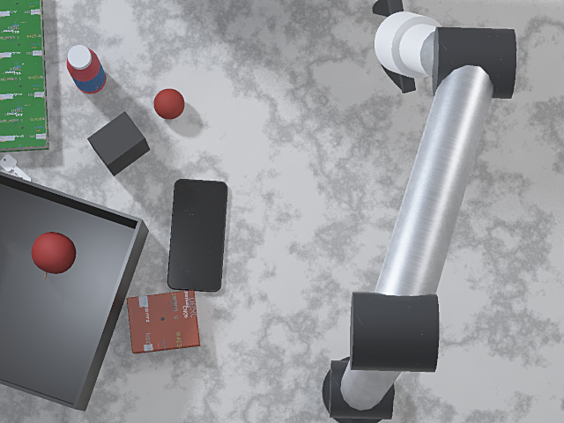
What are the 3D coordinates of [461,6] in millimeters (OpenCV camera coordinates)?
(251, -287, 2376)

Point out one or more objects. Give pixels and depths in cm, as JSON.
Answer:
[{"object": "bottle", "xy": [85, 70], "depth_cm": 224.3}, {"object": "key", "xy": [12, 166], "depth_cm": 233.9}]

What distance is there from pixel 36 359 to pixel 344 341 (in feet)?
1.372

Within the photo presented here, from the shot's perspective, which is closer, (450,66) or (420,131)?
(450,66)

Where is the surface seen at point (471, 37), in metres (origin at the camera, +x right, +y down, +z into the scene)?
(0.195, -0.179, 1.746)

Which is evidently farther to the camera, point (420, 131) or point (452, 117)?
point (420, 131)

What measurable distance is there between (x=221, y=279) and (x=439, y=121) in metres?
0.680

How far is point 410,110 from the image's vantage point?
2.355 metres

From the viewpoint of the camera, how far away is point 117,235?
232.7 centimetres

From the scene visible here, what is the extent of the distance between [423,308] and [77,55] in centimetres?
80.9

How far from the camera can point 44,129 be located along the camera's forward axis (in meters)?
2.319

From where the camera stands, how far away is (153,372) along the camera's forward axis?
230.4 cm

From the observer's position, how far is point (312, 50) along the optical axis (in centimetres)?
236.7

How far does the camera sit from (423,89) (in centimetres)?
236.0

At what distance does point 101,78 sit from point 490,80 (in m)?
0.739

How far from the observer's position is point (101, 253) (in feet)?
7.623

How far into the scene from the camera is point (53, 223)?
91.69 inches
